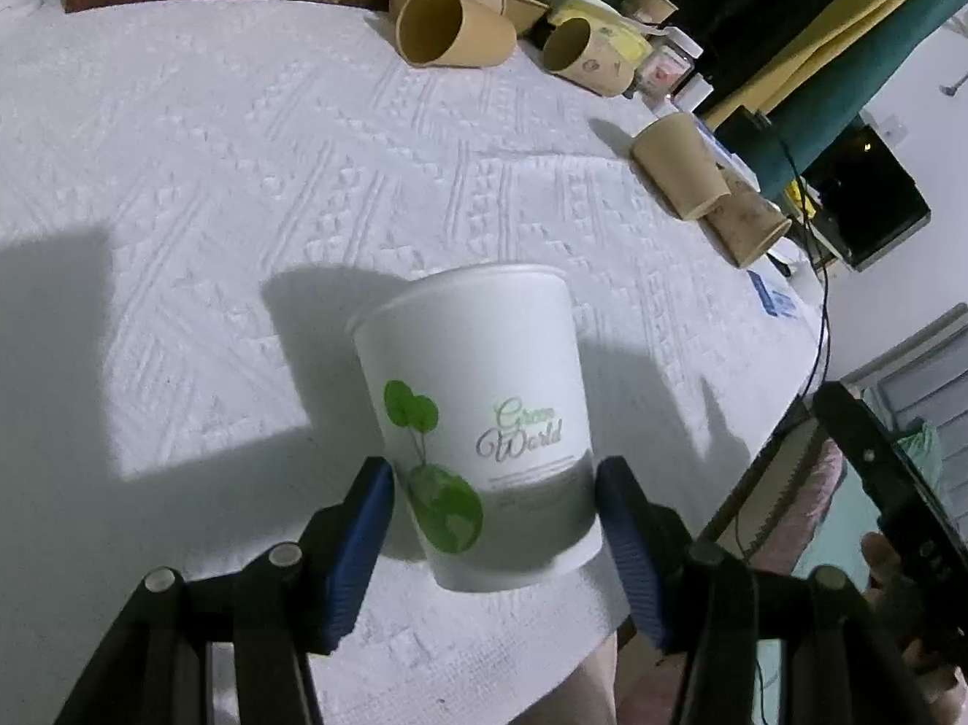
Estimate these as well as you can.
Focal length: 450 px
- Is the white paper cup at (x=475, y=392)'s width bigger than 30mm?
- yes
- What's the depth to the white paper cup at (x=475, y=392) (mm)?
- Somewhere near 100mm.
